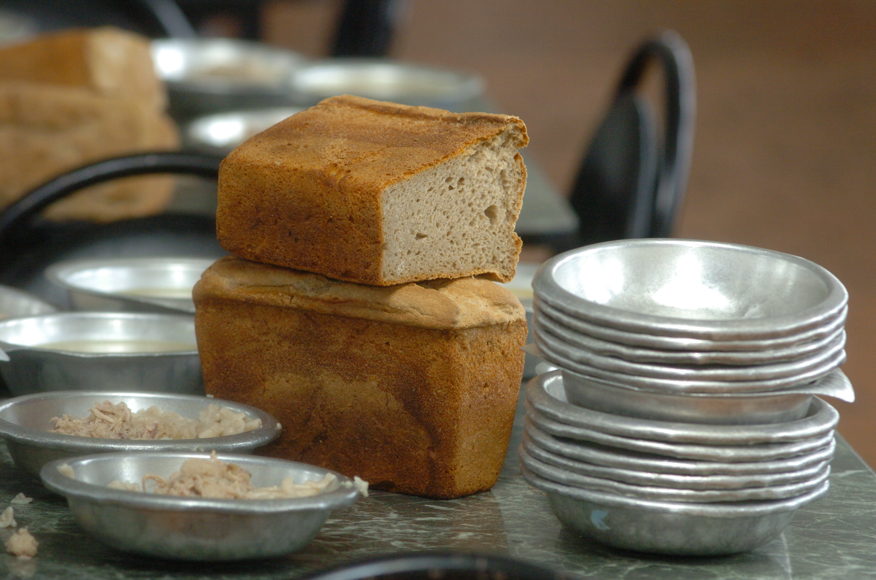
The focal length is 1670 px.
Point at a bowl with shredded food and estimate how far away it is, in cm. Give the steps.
Location: (200, 502)
Edges: (44, 484), (365, 494)
Apparent span = sqrt((365 - 44)**2 + (494 - 484)**2) = 321 px
Real span ~ 15.1 cm
Distance = focal length * real span / apparent span = 1670 * 15.1 / 321 = 78.6 cm
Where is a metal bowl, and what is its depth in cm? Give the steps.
Location: (690, 289)
Edges: (535, 279), (848, 297)
Apparent span = sqrt((848 - 535)**2 + (297 - 279)**2) = 314 px
Real span ~ 16.4 cm
Distance = focal length * real span / apparent span = 1670 * 16.4 / 314 = 87.2 cm
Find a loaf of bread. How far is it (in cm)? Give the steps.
Location: (370, 370)
Edges: (196, 320), (512, 414)
Apparent span = sqrt((512 - 196)**2 + (414 - 320)**2) = 330 px
Real span ~ 18.1 cm
Distance = focal length * real span / apparent span = 1670 * 18.1 / 330 = 91.6 cm
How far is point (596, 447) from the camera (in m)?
0.822
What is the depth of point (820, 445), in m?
0.825
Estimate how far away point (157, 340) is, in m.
1.078
